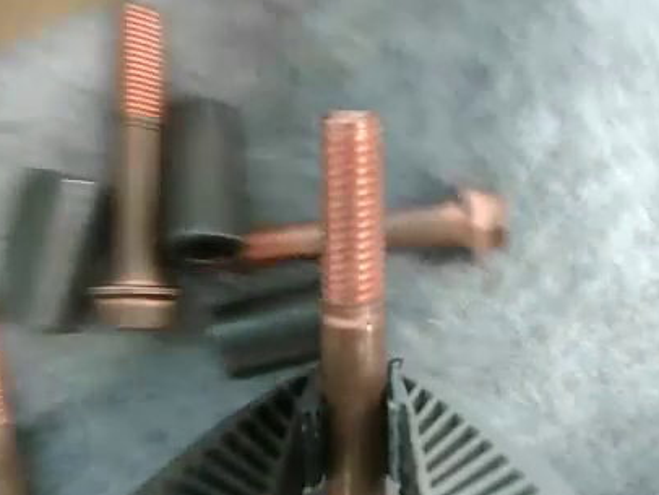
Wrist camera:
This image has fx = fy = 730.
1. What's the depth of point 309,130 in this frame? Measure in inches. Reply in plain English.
That's 7.0 inches.
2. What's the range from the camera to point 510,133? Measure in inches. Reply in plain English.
6.9 inches or so.
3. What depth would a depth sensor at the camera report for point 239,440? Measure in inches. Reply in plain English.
Its depth is about 4.3 inches.
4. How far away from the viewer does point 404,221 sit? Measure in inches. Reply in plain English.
I'd say 6.6 inches.
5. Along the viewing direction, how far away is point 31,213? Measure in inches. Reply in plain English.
I'd estimate 6.6 inches.
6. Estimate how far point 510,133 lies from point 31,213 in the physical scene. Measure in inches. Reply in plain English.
About 4.4 inches.
